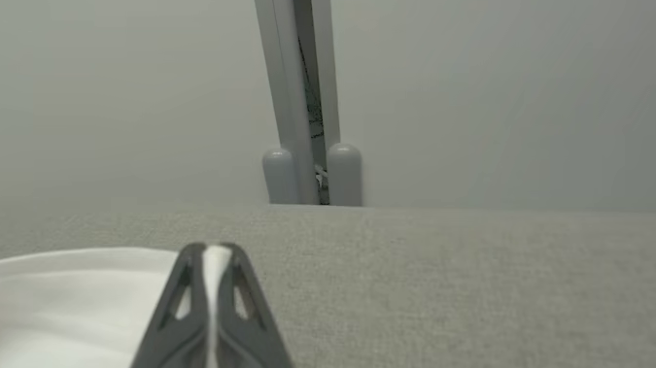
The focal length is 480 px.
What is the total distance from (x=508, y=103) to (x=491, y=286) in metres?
0.344

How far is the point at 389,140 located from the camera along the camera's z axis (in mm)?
570

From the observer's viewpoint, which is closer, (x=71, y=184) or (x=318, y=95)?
(x=318, y=95)

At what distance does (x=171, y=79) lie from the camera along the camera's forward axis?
1.799 feet

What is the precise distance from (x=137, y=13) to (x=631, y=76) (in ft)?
1.587

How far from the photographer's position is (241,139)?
0.581 metres

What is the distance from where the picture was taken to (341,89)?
0.545m

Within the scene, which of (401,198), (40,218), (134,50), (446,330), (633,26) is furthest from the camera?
(401,198)

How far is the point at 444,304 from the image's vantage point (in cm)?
21.5

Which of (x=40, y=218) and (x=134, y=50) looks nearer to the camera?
(x=40, y=218)

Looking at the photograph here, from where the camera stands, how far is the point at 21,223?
1.038ft

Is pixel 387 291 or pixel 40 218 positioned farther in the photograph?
pixel 40 218

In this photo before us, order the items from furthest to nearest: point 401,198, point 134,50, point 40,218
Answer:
point 401,198
point 134,50
point 40,218

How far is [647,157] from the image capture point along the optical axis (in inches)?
21.20

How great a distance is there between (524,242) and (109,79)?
495mm

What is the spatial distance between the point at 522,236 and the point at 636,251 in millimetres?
46

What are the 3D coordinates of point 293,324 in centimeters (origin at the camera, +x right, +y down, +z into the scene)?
(-1.4, 6.1, 20.7)

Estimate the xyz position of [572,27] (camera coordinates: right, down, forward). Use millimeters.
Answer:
(210, -136, 485)

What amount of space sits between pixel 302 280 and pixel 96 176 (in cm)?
51.8

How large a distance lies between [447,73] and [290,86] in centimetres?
15.9

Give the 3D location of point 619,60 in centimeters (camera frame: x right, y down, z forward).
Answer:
(25.3, -10.7, 49.4)

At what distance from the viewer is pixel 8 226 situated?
313mm

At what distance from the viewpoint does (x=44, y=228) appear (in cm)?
30.6
